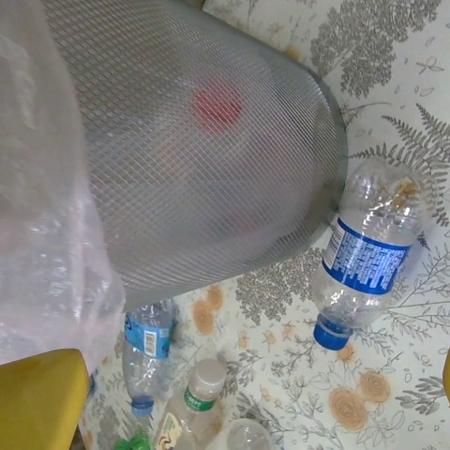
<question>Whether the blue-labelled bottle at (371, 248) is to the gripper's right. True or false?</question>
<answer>True.</answer>
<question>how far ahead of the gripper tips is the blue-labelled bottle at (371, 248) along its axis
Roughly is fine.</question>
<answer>Approx. 15 centimeters.</answer>
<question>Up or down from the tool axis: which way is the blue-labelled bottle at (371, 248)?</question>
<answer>Down.</answer>
